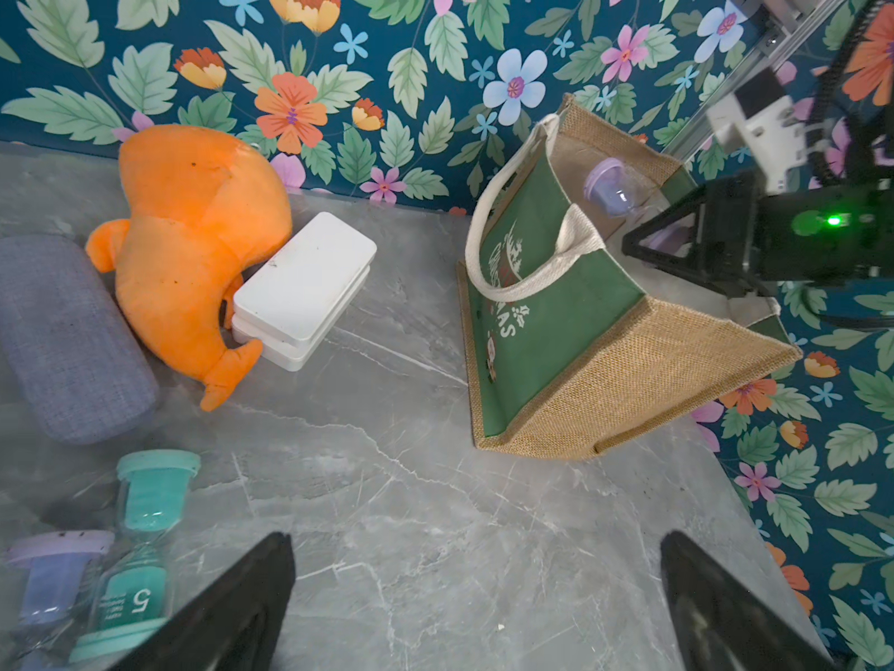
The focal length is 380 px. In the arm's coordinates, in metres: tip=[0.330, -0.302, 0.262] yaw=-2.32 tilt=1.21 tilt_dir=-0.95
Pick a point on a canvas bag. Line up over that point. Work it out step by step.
Canvas bag: pixel (591, 359)
Where the gripper would land: (315, 623)
Offset right in the image ≈ 0.128 m
Offset up in the image ≈ 0.143 m
Image right, in the arm's axes = (cos(yaw), sin(yaw)) = (cos(-2.32), sin(-2.32)) = (-0.681, -0.732)
Image up, in the arm's axes = (-sin(yaw), cos(yaw)) = (0.732, -0.681)
Move = offset right × image right + offset up × image up = 0.128 × (-0.681, -0.732) + 0.143 × (0.732, -0.681) = (0.018, -0.191) m
New position = tip + move = (0.330, -0.302) + (0.018, -0.191) = (0.348, -0.493) m
Distance to move = √(0.018² + (-0.191)²) = 0.192 m
Lined up to begin with (within 0.02 m)? 0.192 ≥ 0.02, so no
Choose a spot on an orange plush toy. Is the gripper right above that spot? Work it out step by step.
Orange plush toy: pixel (208, 225)
Where the gripper would land: (315, 623)
Offset right in the image ≈ -0.157 m
Offset up in the image ≈ 0.229 m
Image right, in the arm's axes = (cos(yaw), sin(yaw)) = (cos(-2.32), sin(-2.32)) = (-0.681, -0.732)
Image up, in the arm's axes = (-sin(yaw), cos(yaw)) = (0.732, -0.681)
Move = offset right × image right + offset up × image up = -0.157 × (-0.681, -0.732) + 0.229 × (0.732, -0.681) = (0.275, -0.041) m
New position = tip + move = (0.330, -0.302) + (0.275, -0.041) = (0.605, -0.343) m
Distance to move = √(0.275² + (-0.041)²) = 0.278 m
Lined up (within 0.02 m)? 0.278 ≥ 0.02, so no
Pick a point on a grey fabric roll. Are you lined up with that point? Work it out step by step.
Grey fabric roll: pixel (55, 320)
Where the gripper would land: (315, 623)
Offset right in the image ≈ -0.211 m
Offset up in the image ≈ 0.144 m
Image right, in the arm's axes = (cos(yaw), sin(yaw)) = (cos(-2.32), sin(-2.32)) = (-0.681, -0.732)
Image up, in the arm's axes = (-sin(yaw), cos(yaw)) = (0.732, -0.681)
Move = offset right × image right + offset up × image up = -0.211 × (-0.681, -0.732) + 0.144 × (0.732, -0.681) = (0.249, 0.056) m
New position = tip + move = (0.330, -0.302) + (0.249, 0.056) = (0.579, -0.246) m
Distance to move = √(0.249² + 0.056²) = 0.255 m
Lined up (within 0.02 m)? 0.255 ≥ 0.02, so no
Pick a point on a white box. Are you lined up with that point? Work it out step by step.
White box: pixel (297, 294)
Where the gripper would land: (315, 623)
Offset right in the image ≈ -0.082 m
Offset up in the image ≈ 0.210 m
Image right, in the arm's axes = (cos(yaw), sin(yaw)) = (cos(-2.32), sin(-2.32)) = (-0.681, -0.732)
Image up, in the arm's axes = (-sin(yaw), cos(yaw)) = (0.732, -0.681)
Move = offset right × image right + offset up × image up = -0.082 × (-0.681, -0.732) + 0.210 × (0.732, -0.681) = (0.210, -0.083) m
New position = tip + move = (0.330, -0.302) + (0.210, -0.083) = (0.540, -0.385) m
Distance to move = √(0.210² + (-0.083)²) = 0.226 m
Lined up (within 0.02 m)? 0.226 ≥ 0.02, so no
